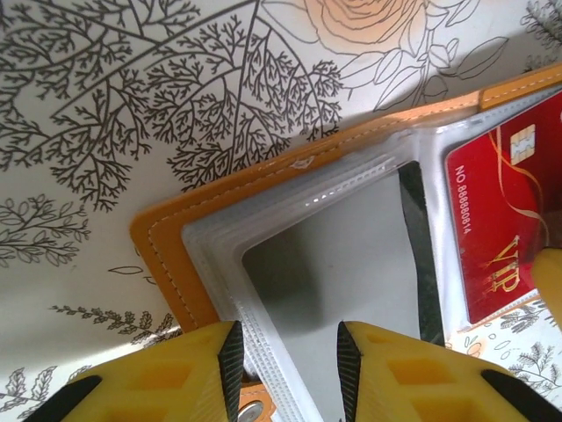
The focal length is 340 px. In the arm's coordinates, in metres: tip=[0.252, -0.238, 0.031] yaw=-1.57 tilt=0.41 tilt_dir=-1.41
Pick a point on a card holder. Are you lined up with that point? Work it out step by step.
Card holder: pixel (170, 229)
Where the gripper would land: (286, 329)
Gap right in the picture ≈ -0.026 m
Gap up in the picture ≈ 0.032 m
Picture right, in the arm's axes = (cos(yaw), sin(yaw)) = (cos(-1.57), sin(-1.57)) = (0.001, -1.000)
Picture up, in the arm's axes = (-sin(yaw), cos(yaw)) = (1.000, 0.001)
Move = gap right × picture right + gap up × picture up = -0.026 × (0.001, -1.000) + 0.032 × (1.000, 0.001) = (0.032, 0.026) m
Target = tip + move = (0.252, -0.238) + (0.032, 0.026) = (0.284, -0.212) m
Distance to move = √(0.032² + 0.026²) = 0.041 m
Lined up (within 0.02 m)? 0.041 ≥ 0.02, so no
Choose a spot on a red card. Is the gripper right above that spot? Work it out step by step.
Red card: pixel (504, 175)
Where the gripper would land: (286, 329)
Gap right in the picture ≈ 0.071 m
Gap up in the picture ≈ 0.037 m
Picture right, in the arm's axes = (cos(yaw), sin(yaw)) = (cos(-1.57), sin(-1.57)) = (0.001, -1.000)
Picture up, in the arm's axes = (-sin(yaw), cos(yaw)) = (1.000, 0.001)
Move = gap right × picture right + gap up × picture up = 0.071 × (0.001, -1.000) + 0.037 × (1.000, 0.001) = (0.037, -0.071) m
Target = tip + move = (0.252, -0.238) + (0.037, -0.071) = (0.289, -0.309) m
Distance to move = √(0.037² + (-0.071)²) = 0.080 m
Lined up (within 0.02 m)? 0.080 ≥ 0.02, so no
